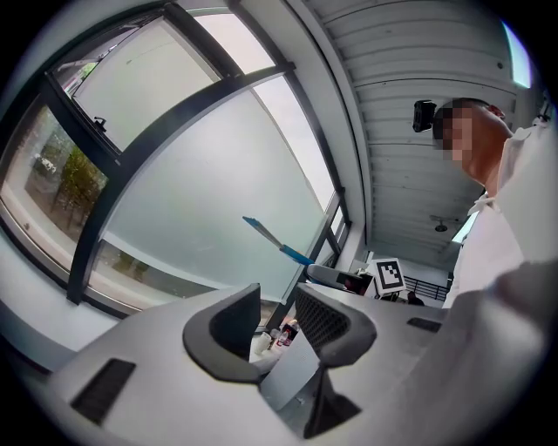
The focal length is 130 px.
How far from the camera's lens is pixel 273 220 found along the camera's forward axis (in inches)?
42.82

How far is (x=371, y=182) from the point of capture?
67.51 inches

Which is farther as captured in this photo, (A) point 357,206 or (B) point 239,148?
(A) point 357,206

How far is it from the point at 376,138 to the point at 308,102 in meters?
0.929

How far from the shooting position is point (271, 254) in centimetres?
114.4

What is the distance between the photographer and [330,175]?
172.8 centimetres

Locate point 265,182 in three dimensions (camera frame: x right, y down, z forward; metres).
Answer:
(-0.086, -0.291, 0.961)

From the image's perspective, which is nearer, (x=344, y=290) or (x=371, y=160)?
(x=344, y=290)

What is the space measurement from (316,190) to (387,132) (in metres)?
1.132

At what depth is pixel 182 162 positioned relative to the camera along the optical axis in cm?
56.2

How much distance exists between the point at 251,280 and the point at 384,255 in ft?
12.212

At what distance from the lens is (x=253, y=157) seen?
0.849 meters

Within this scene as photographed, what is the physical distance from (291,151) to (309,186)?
0.443m

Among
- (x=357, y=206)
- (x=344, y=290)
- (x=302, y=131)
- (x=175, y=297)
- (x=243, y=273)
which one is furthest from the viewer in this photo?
(x=357, y=206)

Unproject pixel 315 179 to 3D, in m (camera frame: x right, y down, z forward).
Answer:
(0.491, -0.548, 1.622)

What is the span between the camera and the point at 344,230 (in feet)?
8.005

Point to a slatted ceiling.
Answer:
[410, 52]

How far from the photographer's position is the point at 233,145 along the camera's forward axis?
2.415 ft
